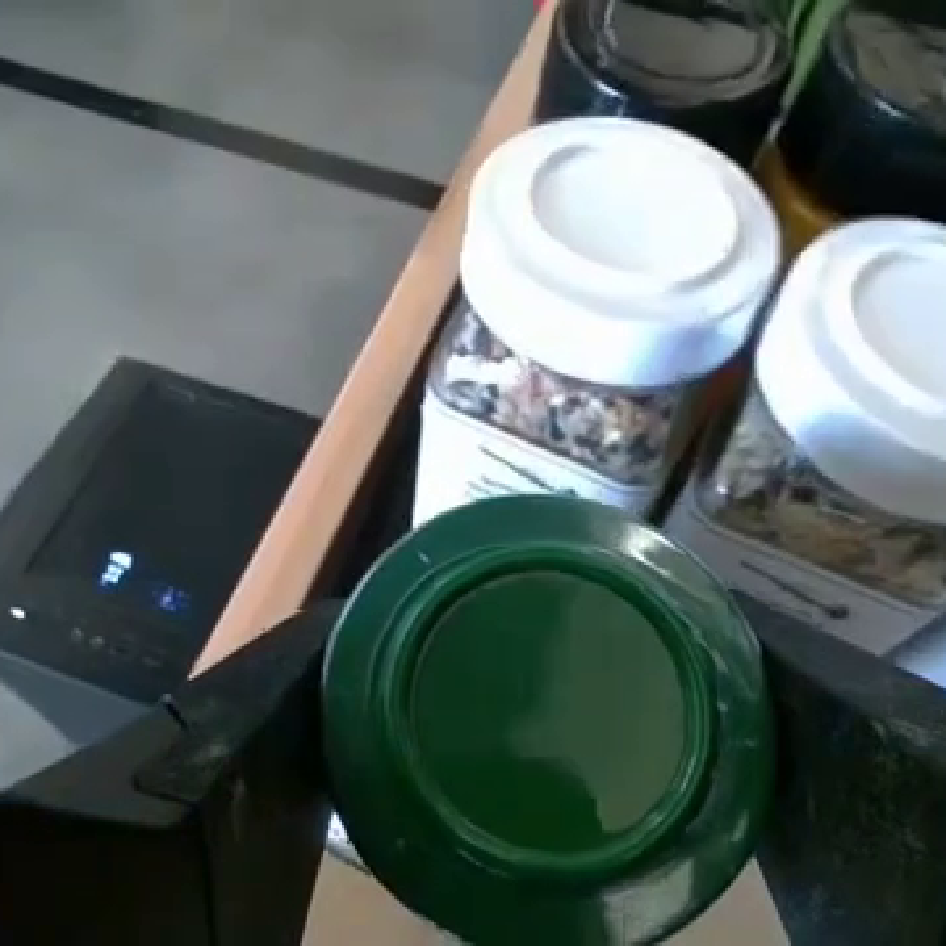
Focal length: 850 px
- Going by the image alone, is the lid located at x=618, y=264 on the right or the left of the white-lidded jar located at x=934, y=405?
= left
- Does the lid have a width smaller than 1.9 cm?
= nope
